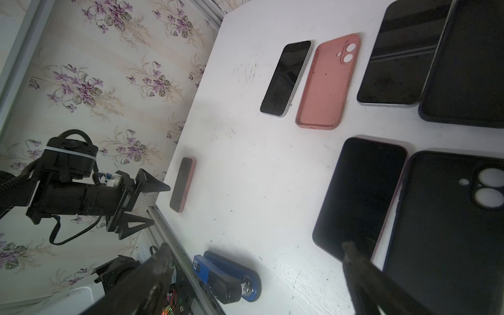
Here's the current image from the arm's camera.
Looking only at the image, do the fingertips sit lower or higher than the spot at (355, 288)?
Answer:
The fingertips are higher in the image.
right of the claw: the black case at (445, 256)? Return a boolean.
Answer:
true
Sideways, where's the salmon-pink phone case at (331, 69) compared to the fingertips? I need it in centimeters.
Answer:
13.3 centimeters right, approximately.
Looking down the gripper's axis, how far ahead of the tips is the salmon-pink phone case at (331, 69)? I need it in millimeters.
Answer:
268 millimeters more.
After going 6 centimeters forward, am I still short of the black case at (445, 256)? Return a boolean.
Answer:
false
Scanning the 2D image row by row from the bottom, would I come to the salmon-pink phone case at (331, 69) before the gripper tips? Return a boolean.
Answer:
False.
